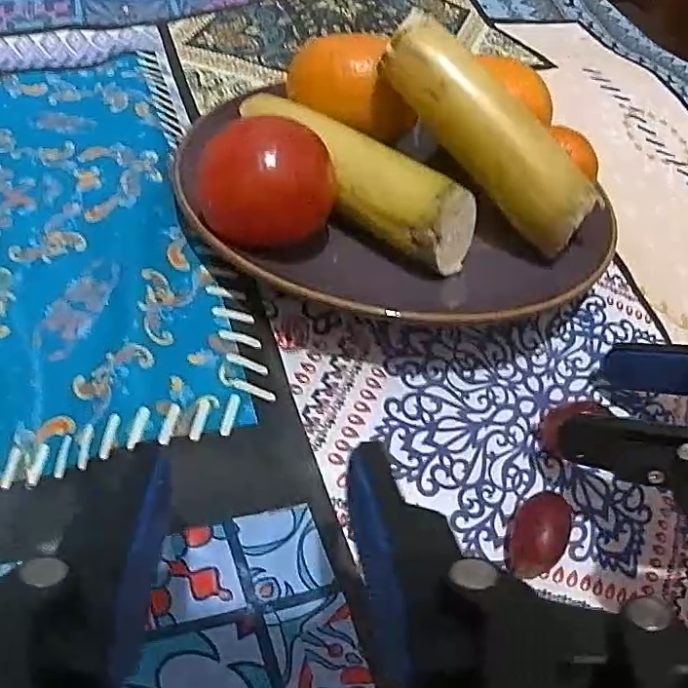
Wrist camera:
> Look at the orange seen at x=533, y=86. Is the dark red fruit seen at x=539, y=530 farther from the camera than that, or closer?
Closer
> Direction check: does moving the brown plate seen at x=344, y=271 to the orange seen at x=533, y=86 mean going left or right in the image?
Right
> Does the red tomato seen at x=262, y=178 come in narrower than 0.08 m? Yes or no?
Yes
> In terms of the image's left and right, which way does the red tomato seen at x=262, y=178 go to reach the orange seen at x=533, y=86?
Right
> left or right: which way does the dark red fruit seen at x=539, y=530 go to reach the red tomato seen at x=262, y=178?
Left
> Which way in the image, up or down, should the robot move the dark red fruit seen at x=539, y=530 to put it at the brown plate seen at x=344, y=271?
Up
> Please state whether the red tomato seen at x=262, y=178 is down or up from the dark red fruit seen at x=539, y=530 in the image frame.
Up
